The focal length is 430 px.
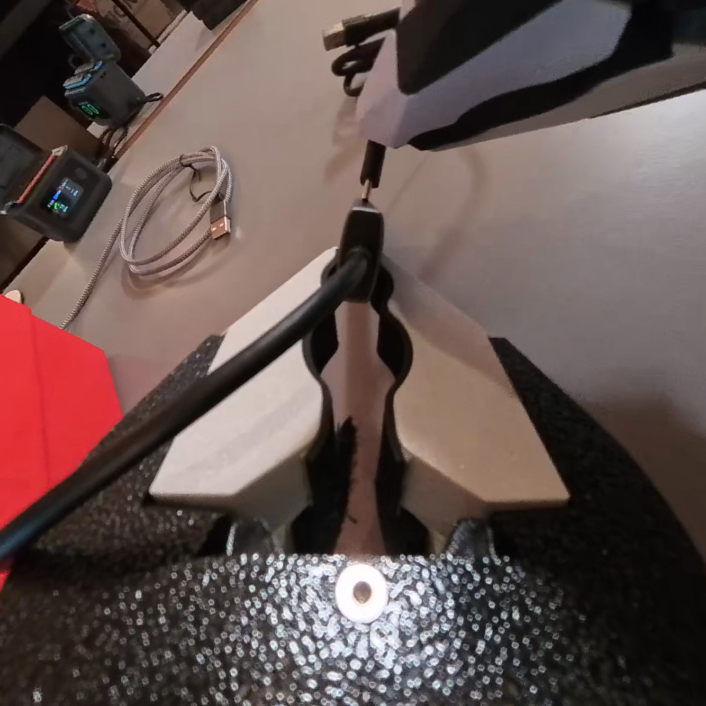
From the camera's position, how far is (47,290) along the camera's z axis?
0.381 meters

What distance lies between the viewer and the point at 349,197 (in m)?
0.224

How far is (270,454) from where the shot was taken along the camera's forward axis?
0.238ft

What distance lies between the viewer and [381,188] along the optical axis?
213 millimetres

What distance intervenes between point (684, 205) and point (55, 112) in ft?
1.985

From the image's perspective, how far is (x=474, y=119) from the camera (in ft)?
0.376

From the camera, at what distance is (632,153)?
152 mm

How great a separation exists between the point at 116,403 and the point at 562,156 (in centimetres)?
26.3

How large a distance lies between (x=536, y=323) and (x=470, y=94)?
0.088 metres

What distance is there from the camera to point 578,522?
6.5cm

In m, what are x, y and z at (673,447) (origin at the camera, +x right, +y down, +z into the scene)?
(0.088, 0.025, 0.120)

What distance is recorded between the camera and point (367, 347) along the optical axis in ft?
0.601

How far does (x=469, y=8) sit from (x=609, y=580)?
0.258ft

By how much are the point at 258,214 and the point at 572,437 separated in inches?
9.22

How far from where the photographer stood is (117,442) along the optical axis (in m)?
0.066

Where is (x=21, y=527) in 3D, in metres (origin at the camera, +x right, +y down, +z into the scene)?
(-0.045, 0.023, 0.062)

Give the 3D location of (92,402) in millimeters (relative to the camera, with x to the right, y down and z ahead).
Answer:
(-139, 24, 234)
